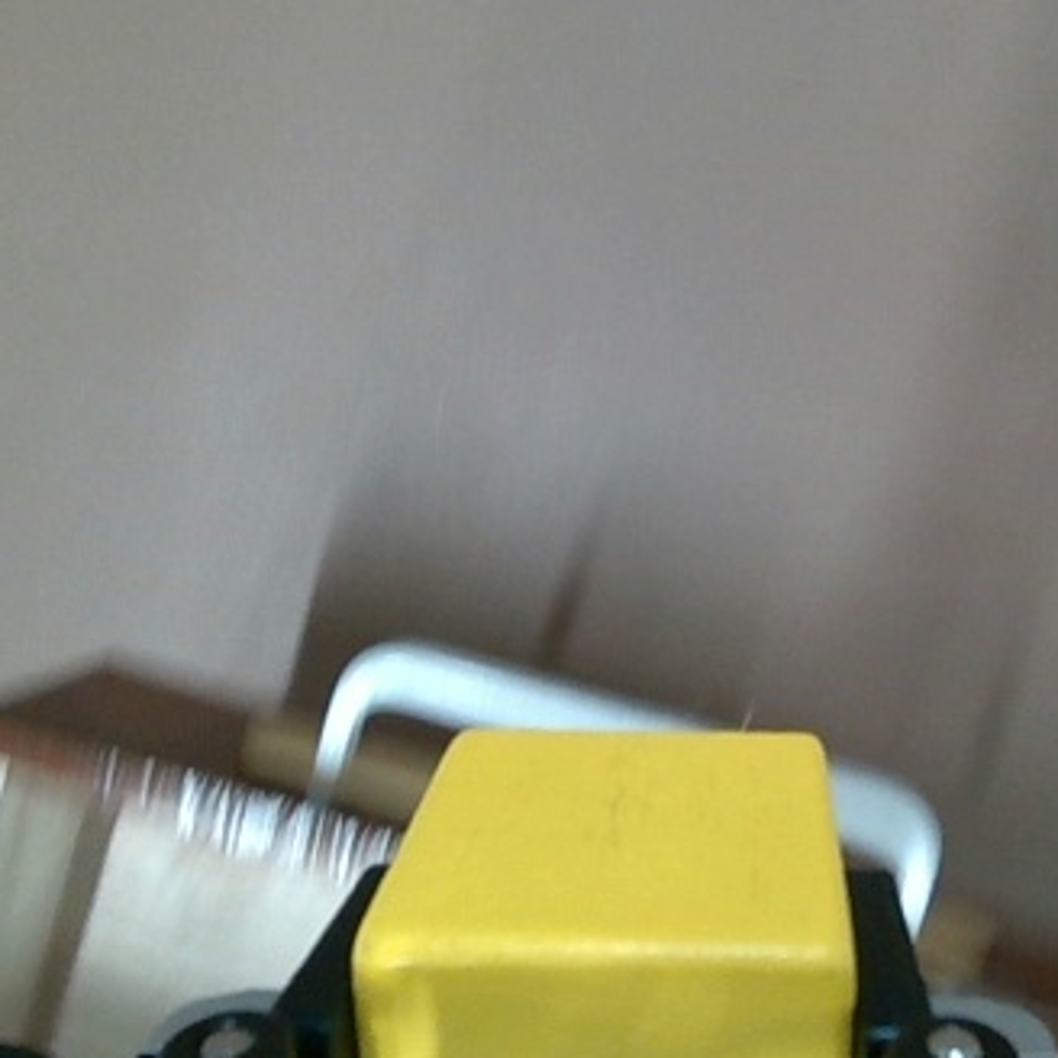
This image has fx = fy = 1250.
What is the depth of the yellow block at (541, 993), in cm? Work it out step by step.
Actual size ≈ 4.9 cm
Edges: (356, 993), (853, 993)
Size in pixels = 853 - 356 = 497 px
Depth = focal length * actual size / size in pixels = 1250 * 4.9 / 497 = 12.3 cm
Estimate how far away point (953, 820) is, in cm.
48.0
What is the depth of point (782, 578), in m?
0.474
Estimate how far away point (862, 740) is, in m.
0.478
